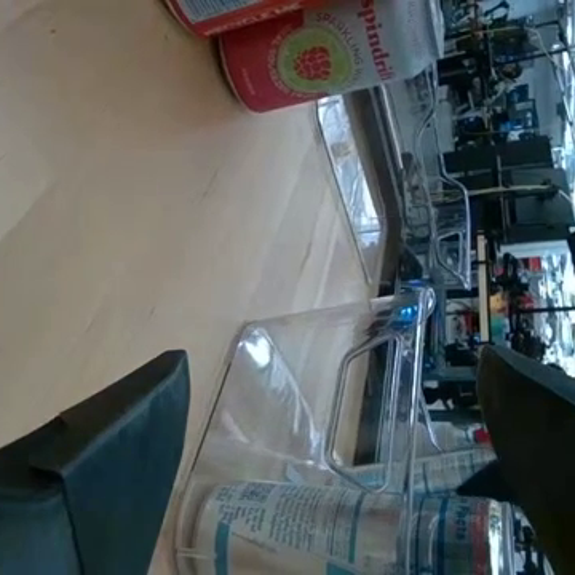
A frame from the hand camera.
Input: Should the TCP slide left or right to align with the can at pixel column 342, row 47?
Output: Right.
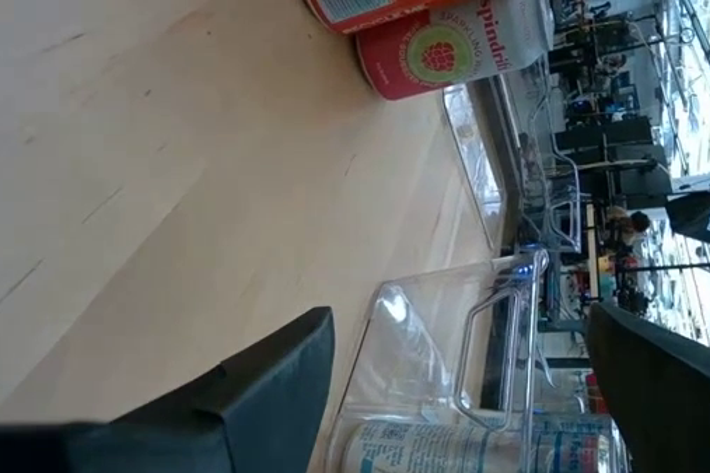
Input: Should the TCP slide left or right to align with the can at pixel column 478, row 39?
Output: Right.
